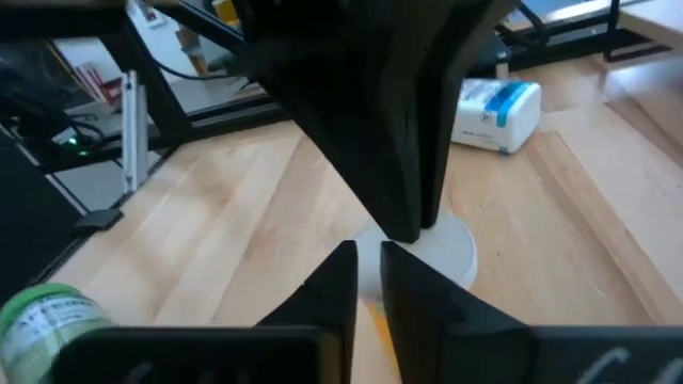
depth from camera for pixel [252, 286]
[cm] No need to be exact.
22

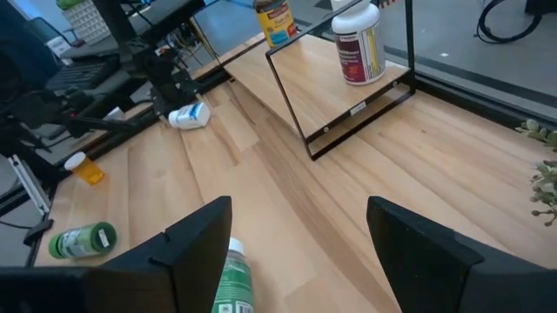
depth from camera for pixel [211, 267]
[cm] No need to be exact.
8

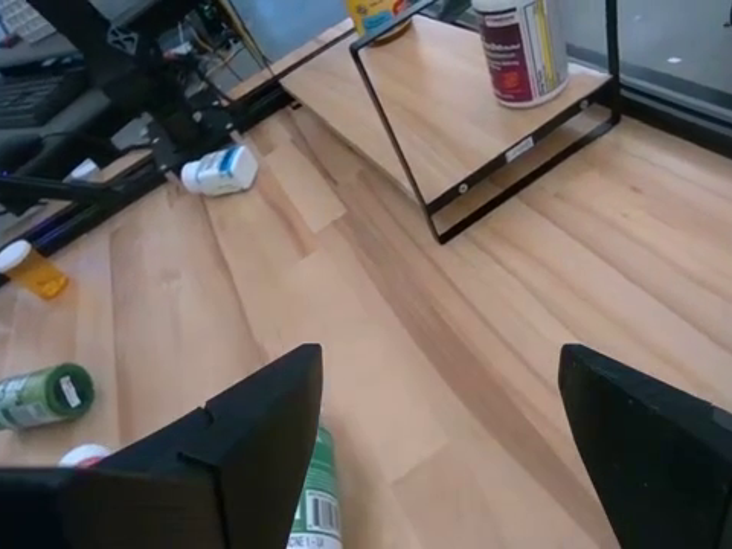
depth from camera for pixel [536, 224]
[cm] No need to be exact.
39

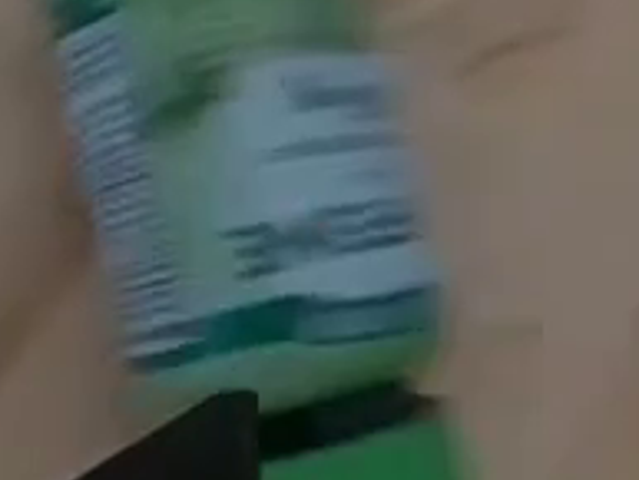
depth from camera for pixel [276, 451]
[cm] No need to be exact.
14

